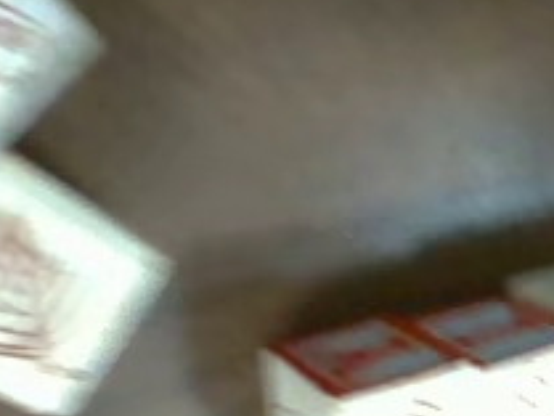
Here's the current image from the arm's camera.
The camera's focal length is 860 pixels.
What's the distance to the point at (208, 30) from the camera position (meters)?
0.162 meters.
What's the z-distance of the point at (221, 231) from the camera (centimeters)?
16.9 centimeters.
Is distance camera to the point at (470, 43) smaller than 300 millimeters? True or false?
True.
